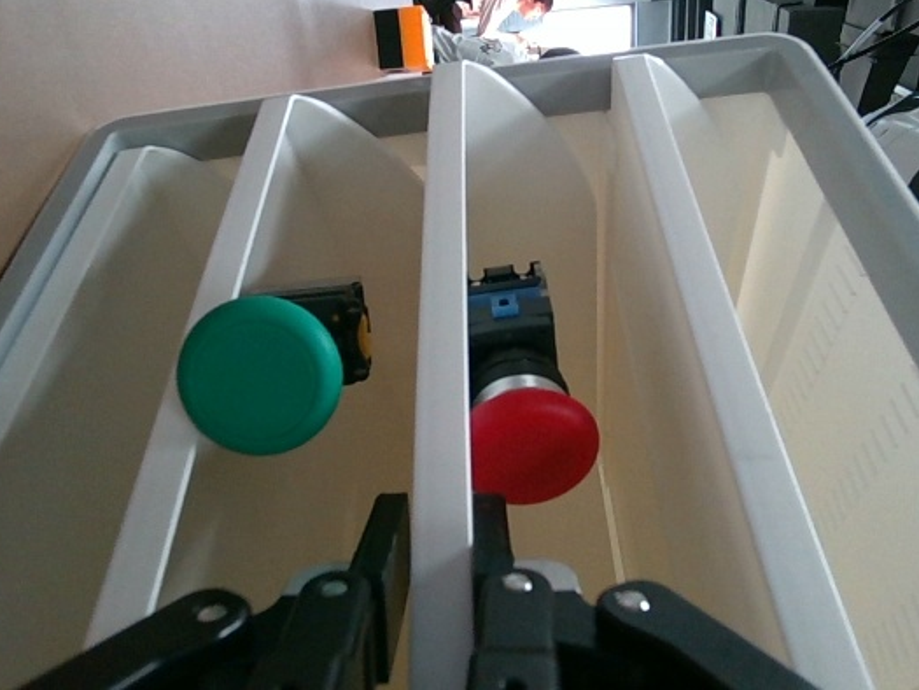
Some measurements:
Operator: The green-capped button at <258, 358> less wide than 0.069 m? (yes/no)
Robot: Yes
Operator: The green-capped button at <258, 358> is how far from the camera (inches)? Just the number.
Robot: 6
